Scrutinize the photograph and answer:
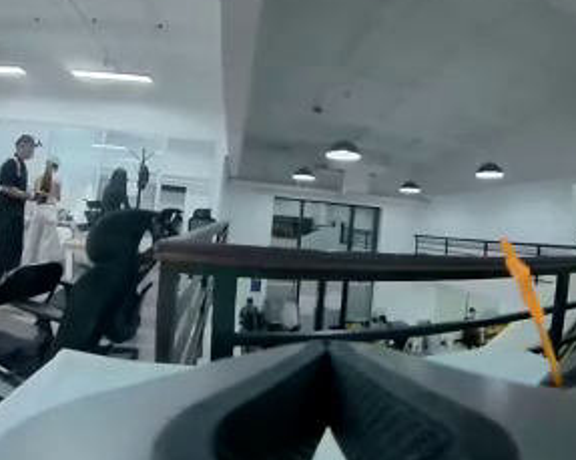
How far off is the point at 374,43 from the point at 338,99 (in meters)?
1.752

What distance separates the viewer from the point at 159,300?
0.764 metres

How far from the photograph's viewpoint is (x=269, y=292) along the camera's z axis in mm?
8485

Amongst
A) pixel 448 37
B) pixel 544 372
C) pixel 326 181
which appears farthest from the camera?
pixel 326 181

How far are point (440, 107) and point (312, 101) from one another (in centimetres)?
246.8

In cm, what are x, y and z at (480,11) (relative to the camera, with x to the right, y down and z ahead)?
(209.8, -241.9, 241.8)

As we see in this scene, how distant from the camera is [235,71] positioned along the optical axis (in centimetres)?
212.2

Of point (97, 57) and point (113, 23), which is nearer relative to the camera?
point (113, 23)

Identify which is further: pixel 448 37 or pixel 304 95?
pixel 304 95

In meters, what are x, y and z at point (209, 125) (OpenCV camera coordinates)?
(-1.465, -1.882, 5.312)

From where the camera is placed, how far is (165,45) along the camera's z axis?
4.220 metres

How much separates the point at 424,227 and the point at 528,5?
19.015 feet

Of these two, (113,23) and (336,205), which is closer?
(113,23)

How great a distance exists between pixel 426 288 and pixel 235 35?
24.832ft

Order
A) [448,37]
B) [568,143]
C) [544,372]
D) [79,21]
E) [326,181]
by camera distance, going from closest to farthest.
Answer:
[544,372] → [448,37] → [79,21] → [568,143] → [326,181]

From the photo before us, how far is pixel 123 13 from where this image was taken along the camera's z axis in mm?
3373

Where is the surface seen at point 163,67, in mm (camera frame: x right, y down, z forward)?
(-2246, -2770, 4724)

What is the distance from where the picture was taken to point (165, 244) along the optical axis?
74.3 cm

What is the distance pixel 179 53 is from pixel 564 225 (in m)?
8.015

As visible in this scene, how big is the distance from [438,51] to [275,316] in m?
7.250

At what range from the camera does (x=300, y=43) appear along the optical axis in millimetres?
3647

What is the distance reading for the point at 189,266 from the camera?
2.491 feet

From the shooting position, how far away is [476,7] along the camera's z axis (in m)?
2.374
